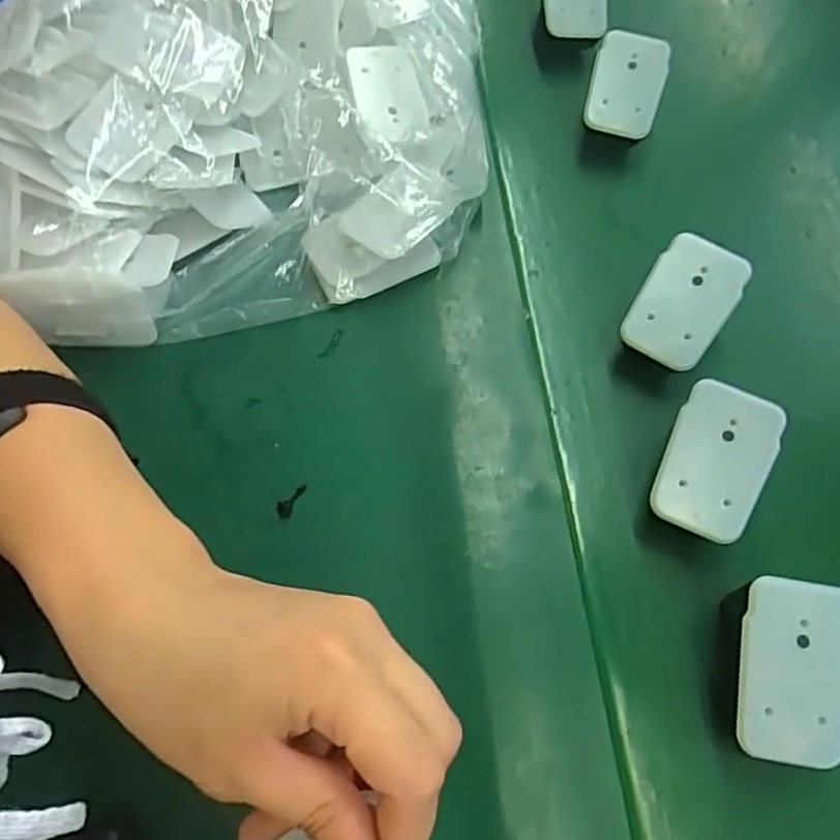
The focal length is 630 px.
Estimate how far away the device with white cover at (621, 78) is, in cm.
39.0
